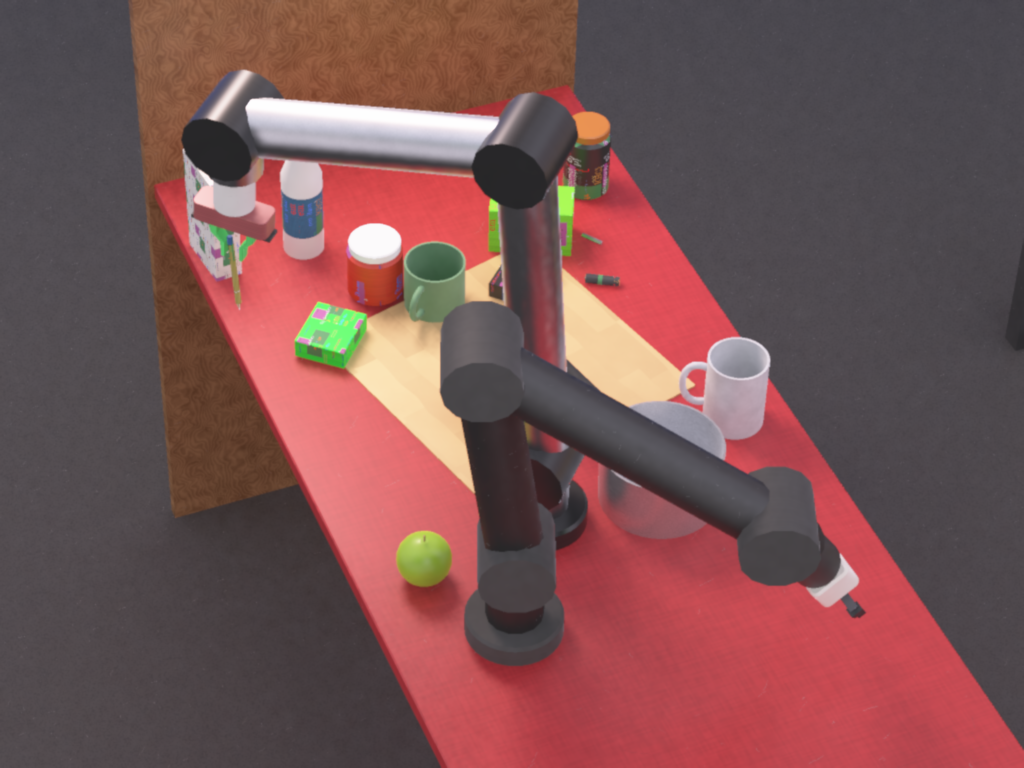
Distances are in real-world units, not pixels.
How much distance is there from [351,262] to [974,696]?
1.100 m

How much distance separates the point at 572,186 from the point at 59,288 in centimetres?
130.7

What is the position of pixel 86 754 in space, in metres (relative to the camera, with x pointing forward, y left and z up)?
(4.566, 0.661, -0.576)

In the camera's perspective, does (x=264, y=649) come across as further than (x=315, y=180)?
Yes

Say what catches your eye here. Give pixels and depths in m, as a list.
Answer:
- box (330,335): 4.155 m

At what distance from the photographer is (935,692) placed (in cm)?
374.6

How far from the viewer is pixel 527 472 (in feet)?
11.744

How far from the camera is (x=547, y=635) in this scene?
375.5cm

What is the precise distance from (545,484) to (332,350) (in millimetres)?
465

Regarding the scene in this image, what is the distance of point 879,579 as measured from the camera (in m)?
3.885

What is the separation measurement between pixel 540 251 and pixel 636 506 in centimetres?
46.6

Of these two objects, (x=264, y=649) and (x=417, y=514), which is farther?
(x=264, y=649)

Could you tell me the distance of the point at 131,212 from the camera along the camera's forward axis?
549.8 centimetres

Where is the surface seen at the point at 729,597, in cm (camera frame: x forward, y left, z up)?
(385.6, -28.5, -28.0)

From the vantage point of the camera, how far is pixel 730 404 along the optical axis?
13.200 ft

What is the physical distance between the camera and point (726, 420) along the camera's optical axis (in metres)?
4.046

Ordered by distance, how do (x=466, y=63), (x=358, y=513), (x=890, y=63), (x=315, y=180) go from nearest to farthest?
(x=358, y=513)
(x=315, y=180)
(x=466, y=63)
(x=890, y=63)

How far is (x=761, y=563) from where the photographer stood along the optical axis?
11.521 ft
